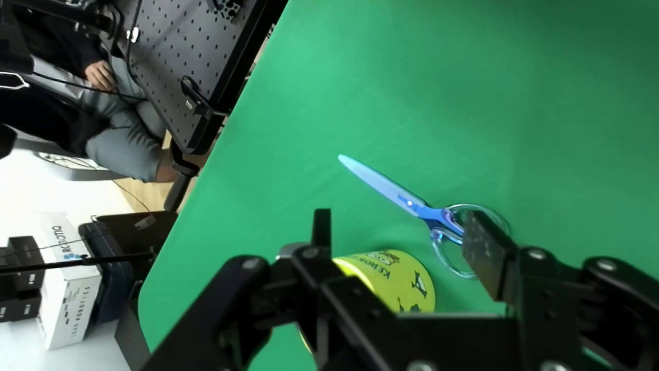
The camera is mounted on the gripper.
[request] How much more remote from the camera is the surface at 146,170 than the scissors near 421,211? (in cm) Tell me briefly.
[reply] About 91.7 cm further away.
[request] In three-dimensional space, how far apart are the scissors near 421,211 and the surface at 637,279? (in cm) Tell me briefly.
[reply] Best guess: 23.9 cm.
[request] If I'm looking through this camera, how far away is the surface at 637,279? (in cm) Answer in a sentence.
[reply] Its depth is about 10.9 cm.
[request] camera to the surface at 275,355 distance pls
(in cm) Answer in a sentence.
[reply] It's roughly 46.5 cm from the lens.
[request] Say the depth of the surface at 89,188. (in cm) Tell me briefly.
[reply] About 222.5 cm from the camera.
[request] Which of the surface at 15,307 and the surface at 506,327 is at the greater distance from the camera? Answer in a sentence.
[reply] That's the surface at 15,307.
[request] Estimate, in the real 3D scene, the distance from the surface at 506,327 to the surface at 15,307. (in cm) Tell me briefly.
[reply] About 165.7 cm apart.
